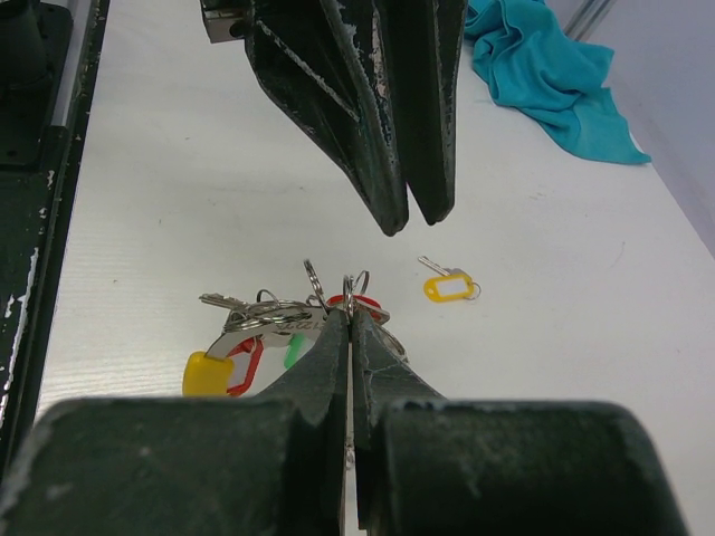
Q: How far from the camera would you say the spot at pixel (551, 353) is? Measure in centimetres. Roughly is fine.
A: The spot at pixel (551, 353) sits about 38 centimetres away.
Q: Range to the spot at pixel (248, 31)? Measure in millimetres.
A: Somewhere near 141 millimetres.
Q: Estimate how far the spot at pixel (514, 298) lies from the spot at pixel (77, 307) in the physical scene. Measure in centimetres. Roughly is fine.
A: Roughly 35 centimetres.
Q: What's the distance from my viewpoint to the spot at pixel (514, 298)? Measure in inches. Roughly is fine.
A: Around 16 inches.
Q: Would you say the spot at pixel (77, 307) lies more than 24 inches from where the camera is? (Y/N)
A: N
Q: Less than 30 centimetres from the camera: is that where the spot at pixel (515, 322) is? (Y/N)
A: N
